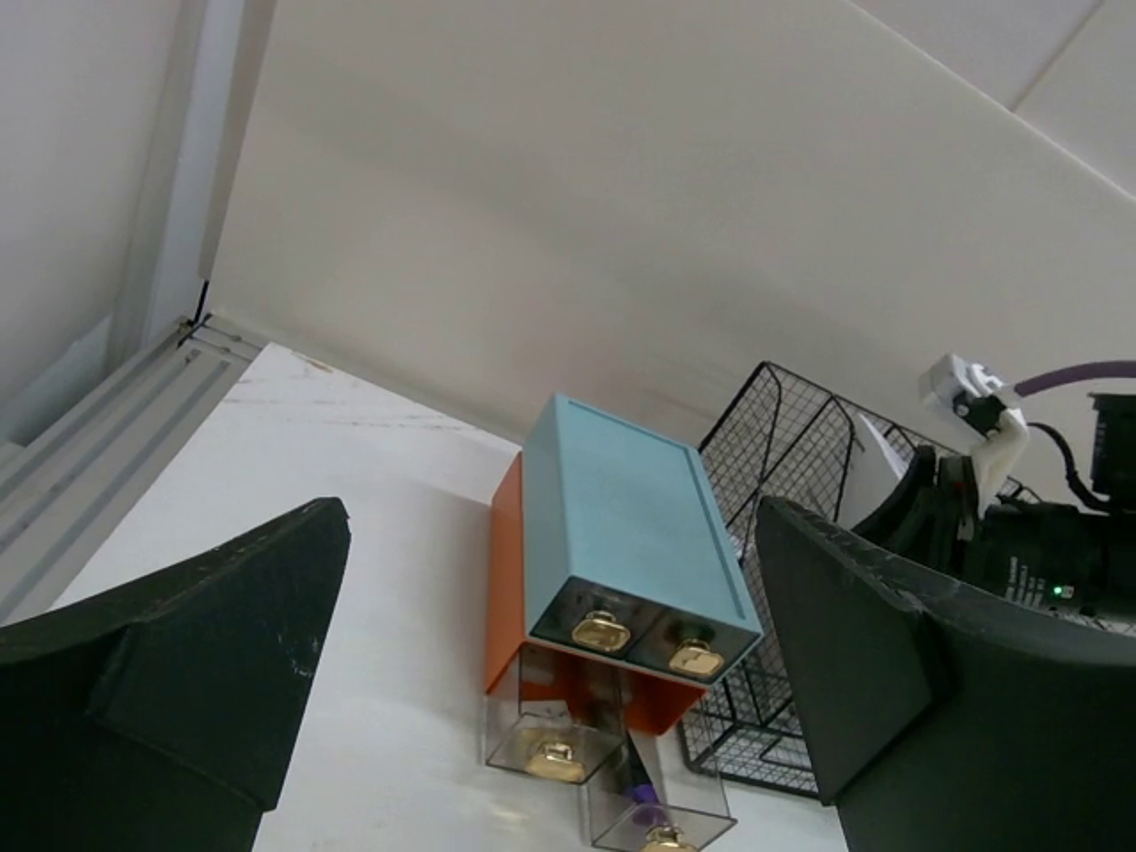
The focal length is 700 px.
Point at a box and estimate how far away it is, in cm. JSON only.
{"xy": [632, 572], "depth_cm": 49.2}
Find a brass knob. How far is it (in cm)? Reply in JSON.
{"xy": [600, 634], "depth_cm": 48.2}
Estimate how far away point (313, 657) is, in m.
0.130
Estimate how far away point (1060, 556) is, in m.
0.356
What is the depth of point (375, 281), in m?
0.741
